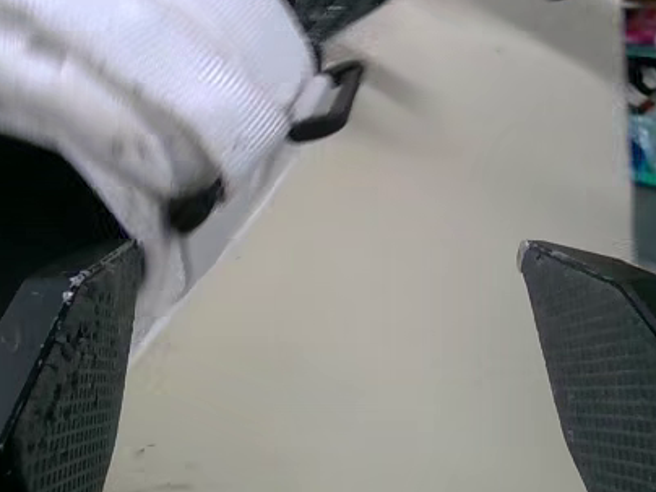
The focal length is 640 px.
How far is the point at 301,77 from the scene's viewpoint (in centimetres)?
13.7

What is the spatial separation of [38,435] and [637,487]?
64mm

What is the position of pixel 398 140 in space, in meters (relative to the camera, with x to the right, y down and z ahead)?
(0.025, -0.037, 0.225)

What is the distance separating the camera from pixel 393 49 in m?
0.245

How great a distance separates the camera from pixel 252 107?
0.387ft

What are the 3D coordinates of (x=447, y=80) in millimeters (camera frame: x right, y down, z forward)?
(47, -65, 253)

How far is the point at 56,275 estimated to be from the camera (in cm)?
7.4

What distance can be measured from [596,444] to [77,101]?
88 millimetres

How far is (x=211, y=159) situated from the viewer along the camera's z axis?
11.1 centimetres

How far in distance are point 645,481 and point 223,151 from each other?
78mm

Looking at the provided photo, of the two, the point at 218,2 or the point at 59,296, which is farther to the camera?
the point at 218,2

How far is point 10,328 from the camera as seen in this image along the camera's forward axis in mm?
66

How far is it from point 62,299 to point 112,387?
0.020m

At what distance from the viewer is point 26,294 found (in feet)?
0.231

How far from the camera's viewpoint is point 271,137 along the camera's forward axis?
0.123 m

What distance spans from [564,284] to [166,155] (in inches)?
2.59

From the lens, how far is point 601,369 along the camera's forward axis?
0.271ft

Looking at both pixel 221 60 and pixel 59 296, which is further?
pixel 221 60

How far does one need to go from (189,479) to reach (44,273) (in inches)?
3.01

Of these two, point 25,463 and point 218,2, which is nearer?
point 25,463

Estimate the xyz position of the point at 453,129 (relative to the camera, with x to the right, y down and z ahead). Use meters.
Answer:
(0.047, -0.044, 0.243)
